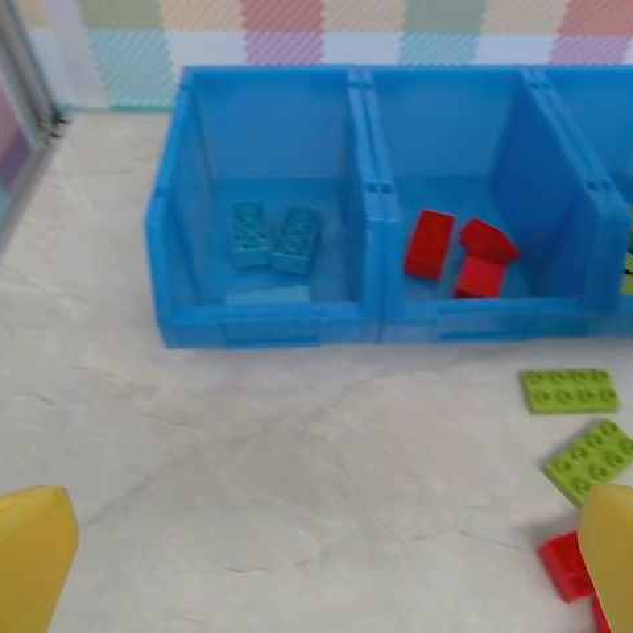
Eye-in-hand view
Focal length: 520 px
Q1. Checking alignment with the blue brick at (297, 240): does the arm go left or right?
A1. Should be left.

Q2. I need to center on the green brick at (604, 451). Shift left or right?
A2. From what I can see, right.

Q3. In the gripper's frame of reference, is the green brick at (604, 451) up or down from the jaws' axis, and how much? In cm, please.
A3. Move the gripper 15.8 cm down.

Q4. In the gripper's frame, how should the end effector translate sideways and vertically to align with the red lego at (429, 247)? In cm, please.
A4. Aligning the claw with the red lego at (429, 247) in the gripper frame takes 8.9 cm to the right and 6.5 cm down.

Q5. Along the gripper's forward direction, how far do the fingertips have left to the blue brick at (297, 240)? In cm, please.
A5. 35.3 cm forward.

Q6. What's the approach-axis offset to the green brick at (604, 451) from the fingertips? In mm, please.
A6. Still 201 mm.

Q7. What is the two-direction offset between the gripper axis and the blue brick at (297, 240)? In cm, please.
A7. Move 2.2 cm to the left and 6.0 cm down.

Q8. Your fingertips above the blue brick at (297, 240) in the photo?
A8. Nope.

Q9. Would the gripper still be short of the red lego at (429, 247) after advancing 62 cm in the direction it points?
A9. Nope.

